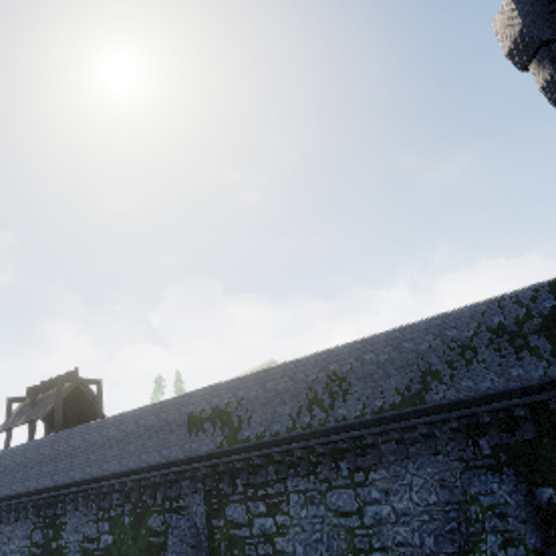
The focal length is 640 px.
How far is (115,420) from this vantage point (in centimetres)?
3185

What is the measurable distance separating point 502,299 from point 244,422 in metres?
11.0

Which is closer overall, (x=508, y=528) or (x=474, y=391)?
(x=508, y=528)

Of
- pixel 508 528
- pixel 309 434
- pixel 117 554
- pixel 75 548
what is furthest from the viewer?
pixel 75 548

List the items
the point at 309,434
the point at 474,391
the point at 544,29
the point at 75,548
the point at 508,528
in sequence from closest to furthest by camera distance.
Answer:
the point at 544,29 < the point at 508,528 < the point at 474,391 < the point at 309,434 < the point at 75,548

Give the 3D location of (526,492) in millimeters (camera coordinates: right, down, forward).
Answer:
(6366, 5453, 19900)

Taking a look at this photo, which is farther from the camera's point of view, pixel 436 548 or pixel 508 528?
pixel 436 548

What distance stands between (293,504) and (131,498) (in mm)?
9297

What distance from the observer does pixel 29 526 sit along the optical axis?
36.3m

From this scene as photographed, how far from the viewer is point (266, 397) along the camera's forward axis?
84.7 ft

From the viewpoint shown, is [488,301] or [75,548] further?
[75,548]

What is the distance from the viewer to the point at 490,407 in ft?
67.0

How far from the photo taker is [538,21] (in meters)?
17.0

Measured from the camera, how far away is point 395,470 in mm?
22608

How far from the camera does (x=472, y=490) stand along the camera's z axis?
20.3 m

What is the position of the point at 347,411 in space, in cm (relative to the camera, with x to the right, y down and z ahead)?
(207, 425, 2343)

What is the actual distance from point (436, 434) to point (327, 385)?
3911 mm

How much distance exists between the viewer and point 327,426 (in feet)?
78.2

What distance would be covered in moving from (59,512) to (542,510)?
2431cm

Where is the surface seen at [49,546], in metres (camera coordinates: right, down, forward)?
(-12.08, 13.58, 34.69)

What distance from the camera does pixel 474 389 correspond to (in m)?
20.7

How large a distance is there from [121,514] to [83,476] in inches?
121

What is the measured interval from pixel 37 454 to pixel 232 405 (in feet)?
50.4
